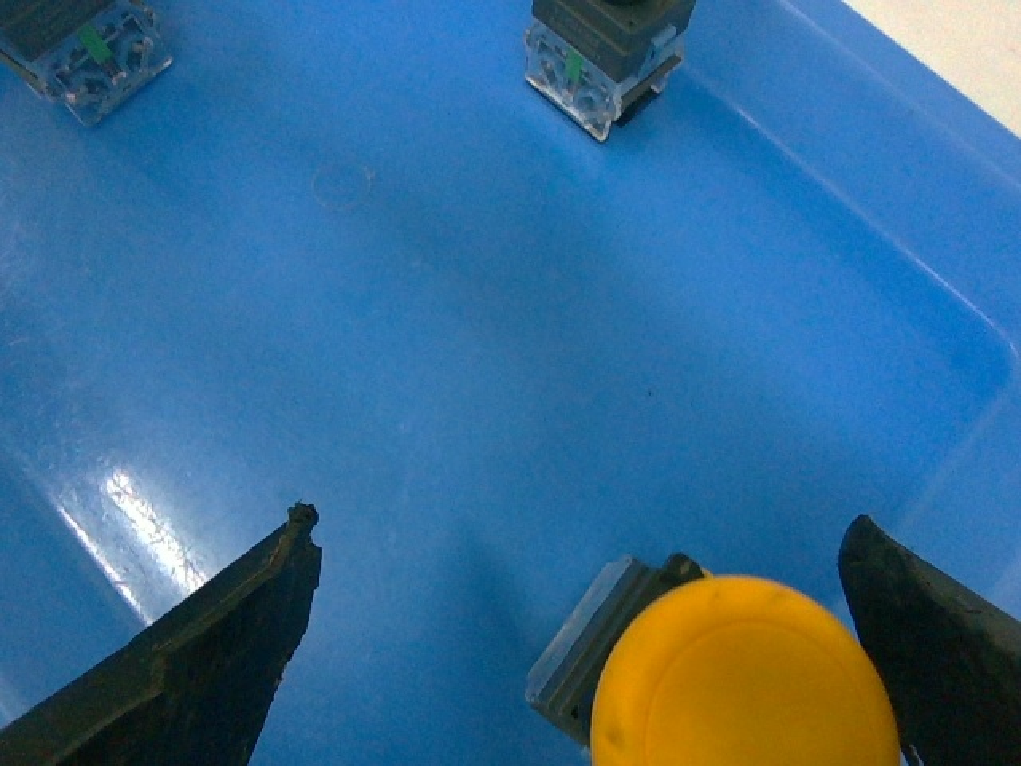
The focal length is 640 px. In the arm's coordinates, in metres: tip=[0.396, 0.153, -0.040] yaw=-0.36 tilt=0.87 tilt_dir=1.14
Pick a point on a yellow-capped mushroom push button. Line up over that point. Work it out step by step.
Yellow-capped mushroom push button: pixel (744, 671)
Going straight down, the gripper lands at: (541, 565)
Offset right in the picture: about 0.016 m
Offset up in the picture: about -0.017 m
Picture right, in the arm's axes = (cos(yaw), sin(yaw)) = (cos(-0.36), sin(-0.36)) = (0.936, -0.352)
Picture up, in the arm's axes = (-sin(yaw), cos(yaw)) = (0.352, 0.936)
Move = offset right * picture right + offset up * picture up = 0.016 * (0.936, -0.352) + (-0.017) * (0.352, 0.936) = (0.009, -0.022) m
Target = tip + move = (0.396, 0.153) + (0.009, -0.022) = (0.405, 0.131) m
Distance to move = sqrt(0.009^2 + (-0.022)^2) = 0.024 m
Lined up before the move (within 0.02 m)? 0.024 >= 0.02, so no
